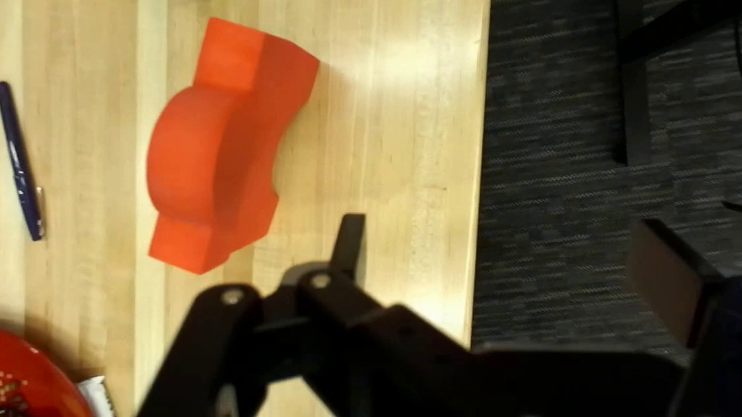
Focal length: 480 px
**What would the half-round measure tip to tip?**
It's 147 mm long.

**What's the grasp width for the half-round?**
Probably around 85 mm.

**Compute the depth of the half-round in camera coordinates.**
278 mm, roughly.

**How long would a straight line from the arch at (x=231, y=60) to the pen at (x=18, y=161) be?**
About 271 mm.

